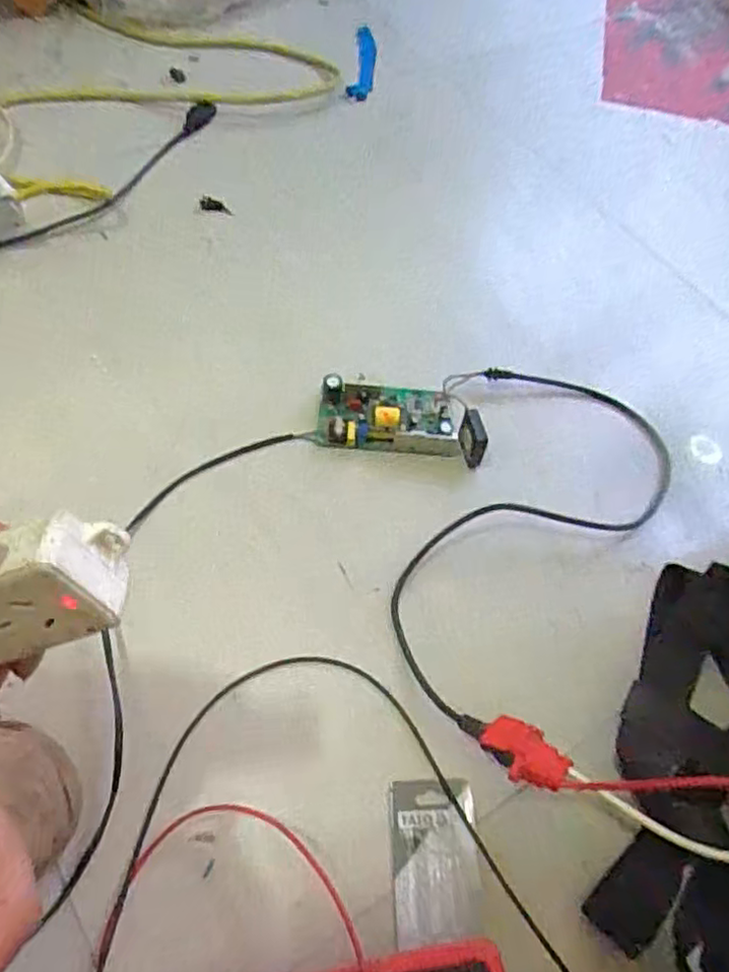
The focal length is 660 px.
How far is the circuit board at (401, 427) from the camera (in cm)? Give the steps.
Edge pixels: (317, 410), (488, 438)
Physical span ≈ 16.1 cm
Apparent span = √((488 - 317)² + (438 - 410)²) = 173 px
Depth = focal length · physical span / apparent span = 660 · 16.1 / 173 = 61.4 cm
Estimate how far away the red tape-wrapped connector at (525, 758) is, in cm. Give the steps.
Edge pixels: (491, 721), (559, 789)
Physical span ≈ 6.4 cm
Apparent span = √((559 - 491)² + (789 - 721)²) = 96 px
Depth = focal length · physical span / apparent span = 660 · 6.4 / 96 = 44.0 cm
